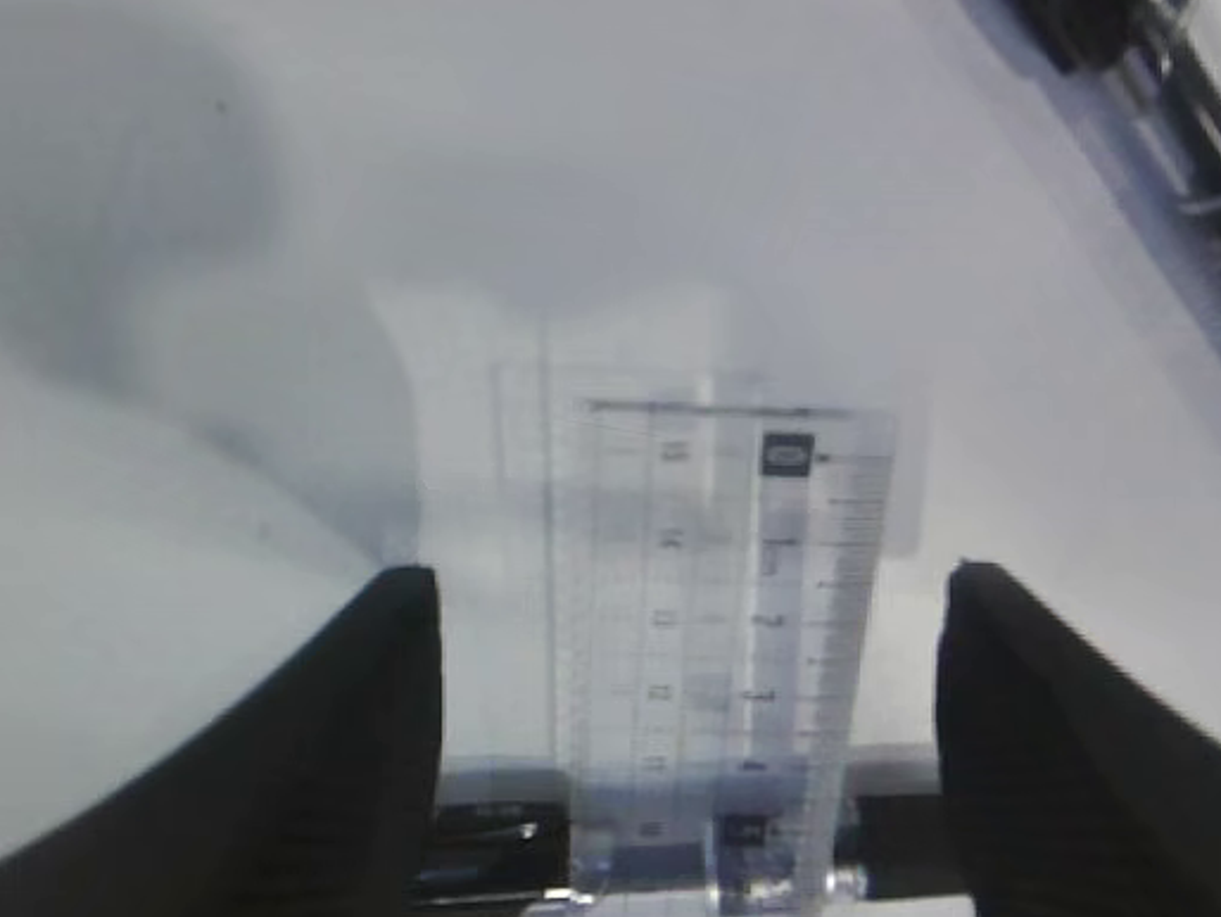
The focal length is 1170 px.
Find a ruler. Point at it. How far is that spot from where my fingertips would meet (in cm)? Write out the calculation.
Where the fingertips would meet: at (691, 648), depth: about 12.0 cm
Ruler: at (718, 523), depth: about 13.5 cm
Ahead = object depth - fingertip depth = 13.5 - 12.0 = 1.5 cm
Right of the fingertips: about 0.3 cm
Down from the fingertips: about -1.1 cm
Straight-line distance = sqrt(ahead^2 + right^2 + down^2) = sqrt(1.5^2 + 0.3^2 + (-1.1)^2) = 1.9 cm
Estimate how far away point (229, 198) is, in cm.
12.1
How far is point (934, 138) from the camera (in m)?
0.120
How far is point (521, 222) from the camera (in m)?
0.122
